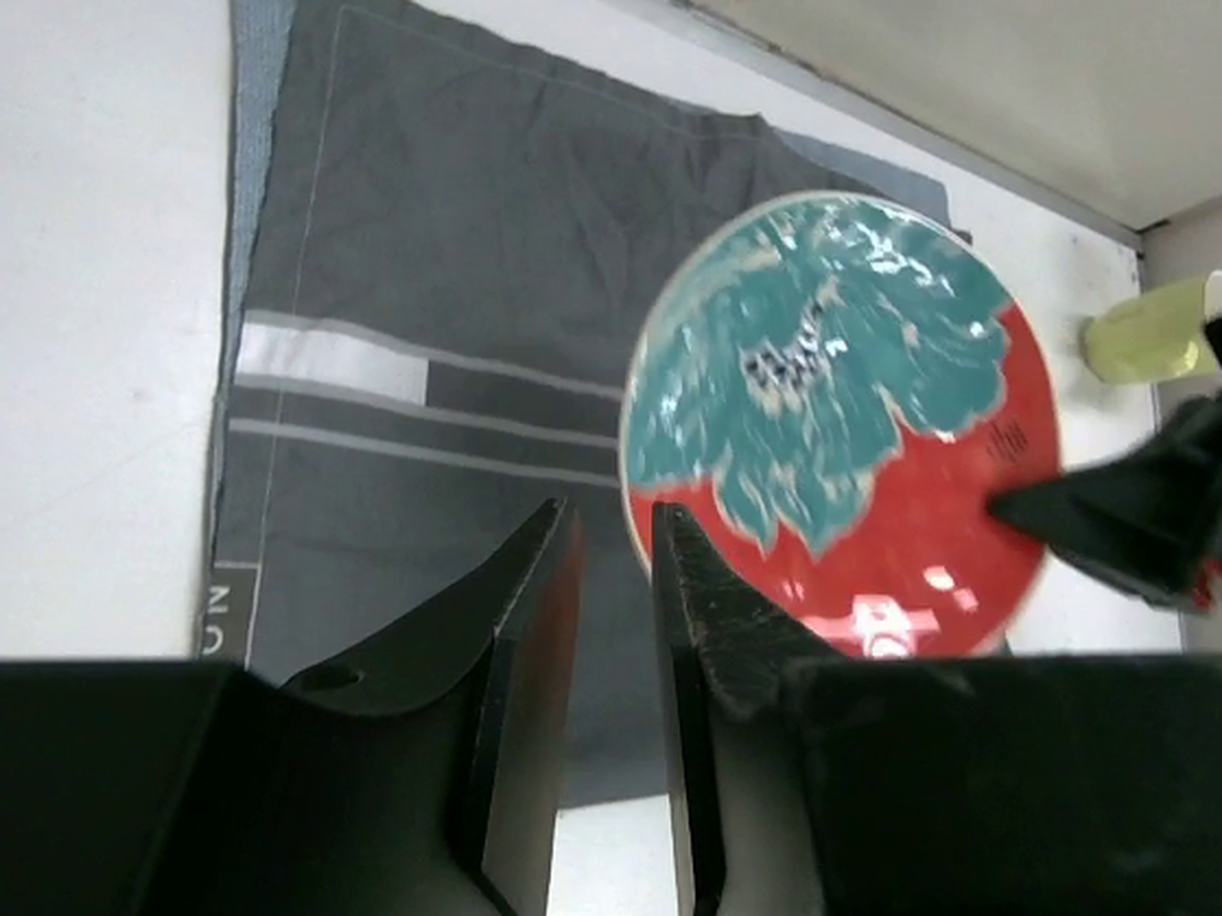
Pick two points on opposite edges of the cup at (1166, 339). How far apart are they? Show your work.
Real size ≈ 7.7 cm
Edge pixels: (1154, 291), (1176, 378)
Size in the image = √((1176 - 1154)² + (378 - 291)²) = 90 px
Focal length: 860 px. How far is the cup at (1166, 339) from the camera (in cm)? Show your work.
Distance from the camera = focal length · real size / size in the image = 860 · 7.7 / 90 = 73.6 cm
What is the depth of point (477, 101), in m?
0.46
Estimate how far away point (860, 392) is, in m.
0.37
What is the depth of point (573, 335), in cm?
47.3
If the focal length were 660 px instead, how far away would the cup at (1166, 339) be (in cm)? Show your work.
Distance from the camera = focal length · real size / size in the image = 660 · 7.7 / 90 = 56.5 cm
